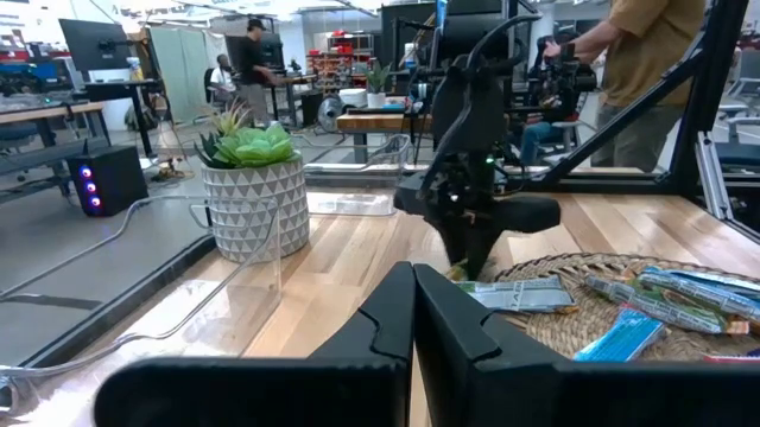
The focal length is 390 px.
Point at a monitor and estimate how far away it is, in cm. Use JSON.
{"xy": [96, 39], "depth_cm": 371.9}
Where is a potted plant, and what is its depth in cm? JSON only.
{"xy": [252, 160], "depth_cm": 46.4}
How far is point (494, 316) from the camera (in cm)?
7.3
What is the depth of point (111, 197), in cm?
327.5
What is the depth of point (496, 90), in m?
0.324
